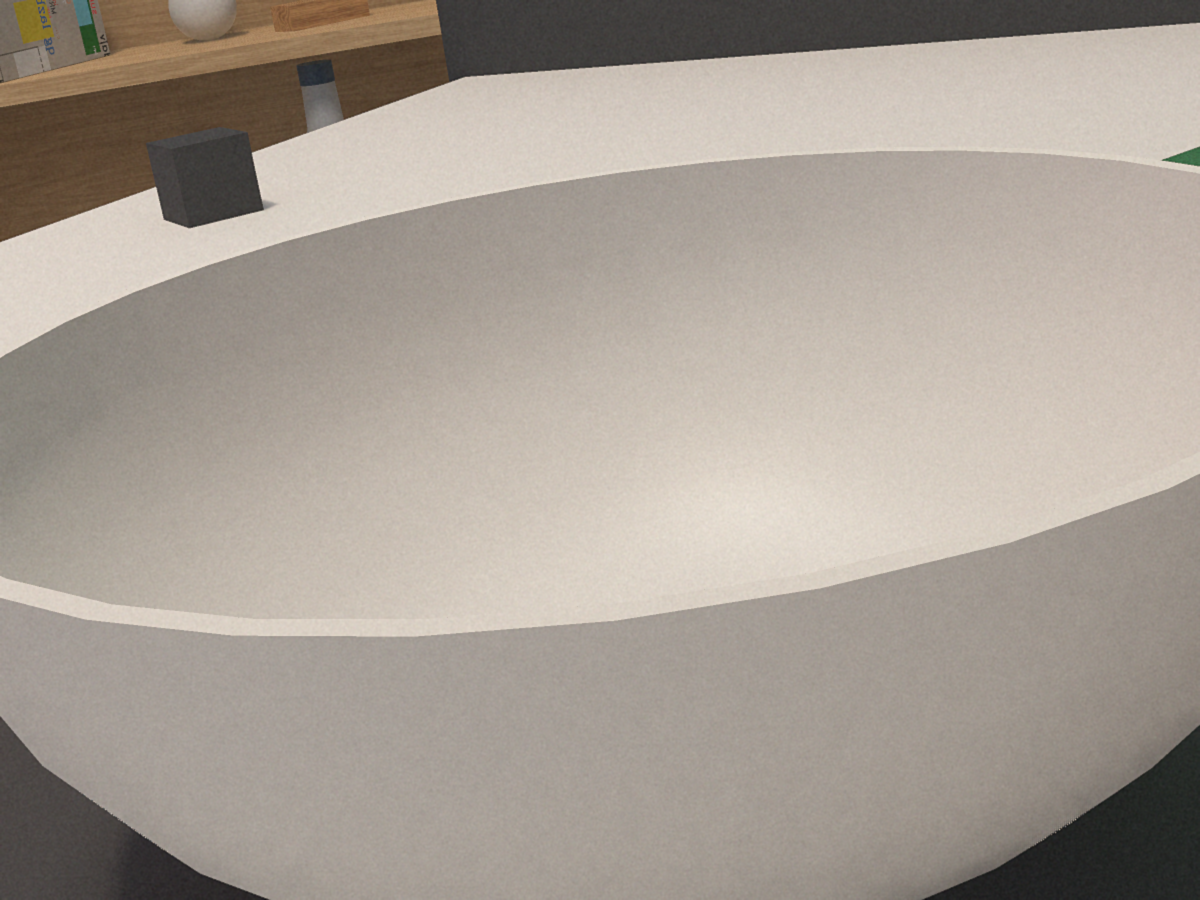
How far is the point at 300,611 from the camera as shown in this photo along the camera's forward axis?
10.27 inches

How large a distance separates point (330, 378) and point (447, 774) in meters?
0.158

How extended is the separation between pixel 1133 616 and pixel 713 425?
6.14 inches

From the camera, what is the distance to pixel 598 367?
11.76 inches

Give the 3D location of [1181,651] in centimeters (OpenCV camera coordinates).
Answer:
(5.2, 1.8, 14.9)

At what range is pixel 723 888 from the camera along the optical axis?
0.488 feet

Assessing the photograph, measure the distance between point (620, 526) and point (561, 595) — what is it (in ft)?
0.059

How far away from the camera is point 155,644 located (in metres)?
0.140

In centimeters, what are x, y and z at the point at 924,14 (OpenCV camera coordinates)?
(17.0, -22.9, 86.7)

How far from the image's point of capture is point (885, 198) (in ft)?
0.933

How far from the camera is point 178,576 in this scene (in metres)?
0.250

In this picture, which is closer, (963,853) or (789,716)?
(789,716)

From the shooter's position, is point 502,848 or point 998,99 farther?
point 998,99

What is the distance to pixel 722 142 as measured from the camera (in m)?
0.684

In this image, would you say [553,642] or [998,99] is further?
[998,99]

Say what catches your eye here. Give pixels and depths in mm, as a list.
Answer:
- cube (205,176): 667 mm

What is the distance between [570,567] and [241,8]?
130.8 cm

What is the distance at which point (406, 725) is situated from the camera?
5.31 inches
